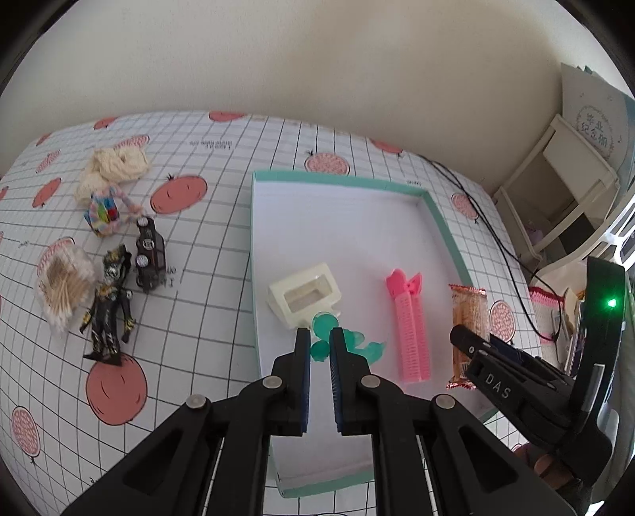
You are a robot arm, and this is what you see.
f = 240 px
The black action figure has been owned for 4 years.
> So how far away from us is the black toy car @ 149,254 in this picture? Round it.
17 cm
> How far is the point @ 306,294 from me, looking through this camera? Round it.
19 cm
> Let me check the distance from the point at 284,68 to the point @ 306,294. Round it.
40 cm
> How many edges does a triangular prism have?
A triangular prism has nine edges.
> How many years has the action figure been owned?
The action figure has been owned for 4 years.
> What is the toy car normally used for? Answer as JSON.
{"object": "toy car", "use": "playing"}
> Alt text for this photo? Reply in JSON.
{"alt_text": "Black robotic gripper above a green-rimmed white tray of small items on a grid-patterned tablecloth"}
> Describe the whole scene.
A black robotic gripper reaches over a white tray with a green rim, which holds a cream plastic piece, a teal item, a pink ridged item and a wrapped snack. The tray sits on a white grid-patterned tablecloth with reddish fruit prints. To its left are a dark toy car, a black action figure, a bundle of thin sticks, a beaded band and a cream-coloured bundle.
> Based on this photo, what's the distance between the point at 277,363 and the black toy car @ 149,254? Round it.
15 cm
